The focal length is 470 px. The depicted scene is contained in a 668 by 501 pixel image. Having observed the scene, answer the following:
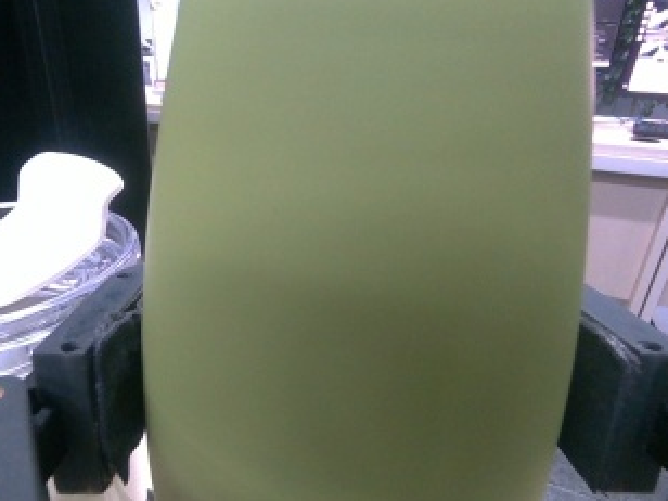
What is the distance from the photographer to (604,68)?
153.4cm

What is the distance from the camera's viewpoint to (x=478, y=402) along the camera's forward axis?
6.0cm

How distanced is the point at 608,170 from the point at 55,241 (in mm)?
1351

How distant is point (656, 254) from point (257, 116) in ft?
4.917

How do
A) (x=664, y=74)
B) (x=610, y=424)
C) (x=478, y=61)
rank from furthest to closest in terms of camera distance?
(x=664, y=74) > (x=610, y=424) > (x=478, y=61)

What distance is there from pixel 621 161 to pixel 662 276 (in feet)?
1.115

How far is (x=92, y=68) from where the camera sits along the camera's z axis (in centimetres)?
124.2

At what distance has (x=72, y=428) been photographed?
0.217ft

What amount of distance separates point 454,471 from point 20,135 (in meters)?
1.465

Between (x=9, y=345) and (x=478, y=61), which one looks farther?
(x=9, y=345)

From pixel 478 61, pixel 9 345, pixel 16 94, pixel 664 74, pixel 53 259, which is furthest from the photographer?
pixel 664 74

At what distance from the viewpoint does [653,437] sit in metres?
0.074

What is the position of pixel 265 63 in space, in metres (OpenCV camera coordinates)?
(-0.008, -0.020, 0.051)

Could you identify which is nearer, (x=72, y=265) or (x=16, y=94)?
(x=72, y=265)

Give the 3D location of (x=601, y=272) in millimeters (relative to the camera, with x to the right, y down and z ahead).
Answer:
(735, 60, 1369)

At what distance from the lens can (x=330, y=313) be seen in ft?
0.182

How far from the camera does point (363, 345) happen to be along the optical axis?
0.057 m

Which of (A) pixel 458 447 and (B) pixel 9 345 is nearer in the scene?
(A) pixel 458 447

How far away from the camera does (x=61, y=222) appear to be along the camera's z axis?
0.149m

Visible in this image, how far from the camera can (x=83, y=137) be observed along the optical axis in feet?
4.302

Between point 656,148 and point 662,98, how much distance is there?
1.273ft

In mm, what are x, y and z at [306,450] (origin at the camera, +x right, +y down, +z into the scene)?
(-4, 26, 60)

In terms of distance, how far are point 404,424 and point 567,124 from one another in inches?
1.56
